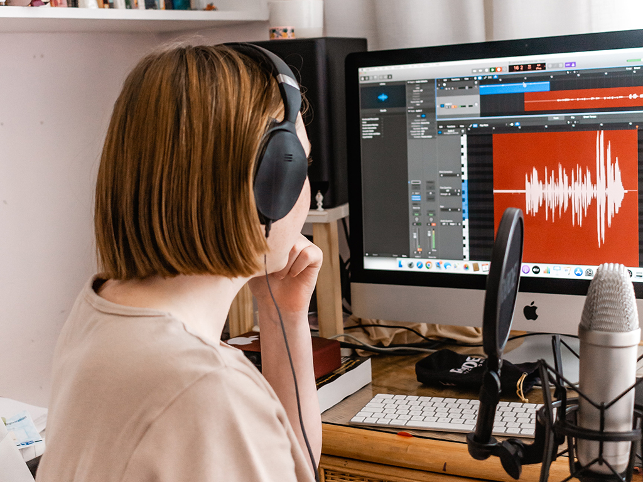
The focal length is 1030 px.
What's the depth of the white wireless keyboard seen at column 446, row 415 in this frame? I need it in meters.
It's roughly 1.319 meters from the lens.
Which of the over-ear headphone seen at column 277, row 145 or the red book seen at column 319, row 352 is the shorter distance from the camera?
It's the over-ear headphone.
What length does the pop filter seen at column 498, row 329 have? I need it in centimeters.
21.2 centimeters.
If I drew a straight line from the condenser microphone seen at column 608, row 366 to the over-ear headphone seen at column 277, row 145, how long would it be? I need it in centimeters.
They're about 37.2 centimeters apart.
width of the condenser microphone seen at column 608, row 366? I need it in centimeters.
Just about 4.6 centimeters.
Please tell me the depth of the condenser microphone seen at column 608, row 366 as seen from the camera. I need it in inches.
The depth is 34.7 inches.
